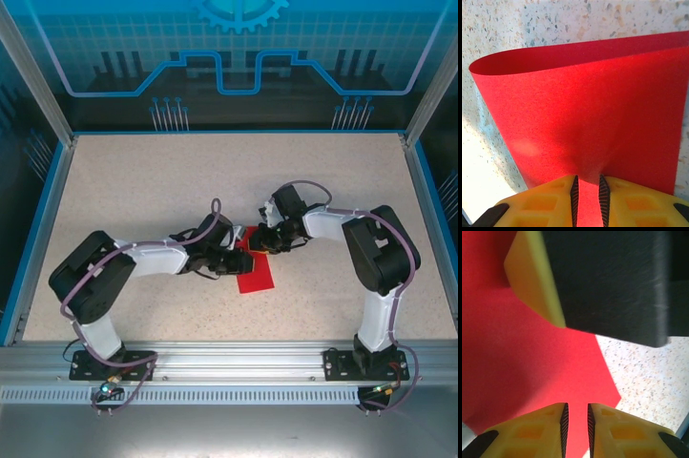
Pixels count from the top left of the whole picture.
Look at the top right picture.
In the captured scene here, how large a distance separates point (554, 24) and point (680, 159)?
0.261 feet

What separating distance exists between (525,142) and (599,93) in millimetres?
60

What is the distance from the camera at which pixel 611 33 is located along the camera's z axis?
0.07 metres

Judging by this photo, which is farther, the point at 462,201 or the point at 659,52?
the point at 462,201

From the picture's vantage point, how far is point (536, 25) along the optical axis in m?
0.10

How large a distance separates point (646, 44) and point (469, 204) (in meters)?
0.37

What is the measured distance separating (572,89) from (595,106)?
0.01m

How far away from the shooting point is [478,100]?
0.17 m

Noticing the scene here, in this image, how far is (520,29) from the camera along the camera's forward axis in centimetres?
10.7

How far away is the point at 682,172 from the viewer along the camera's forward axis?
0.06 m

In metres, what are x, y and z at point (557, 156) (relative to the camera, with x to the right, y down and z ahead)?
(-0.009, 0.023, 0.100)

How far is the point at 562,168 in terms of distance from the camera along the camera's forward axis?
0.333 feet

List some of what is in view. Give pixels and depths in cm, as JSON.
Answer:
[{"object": "sheet", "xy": [591, 104], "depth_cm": 7.8}]

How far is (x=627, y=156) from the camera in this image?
76mm

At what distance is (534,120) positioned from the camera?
9.8 centimetres

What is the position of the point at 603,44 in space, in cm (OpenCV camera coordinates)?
(1.1, -2.7, 7.2)

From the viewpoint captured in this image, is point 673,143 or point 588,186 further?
point 588,186

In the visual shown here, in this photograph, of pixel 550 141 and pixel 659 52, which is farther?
pixel 550 141
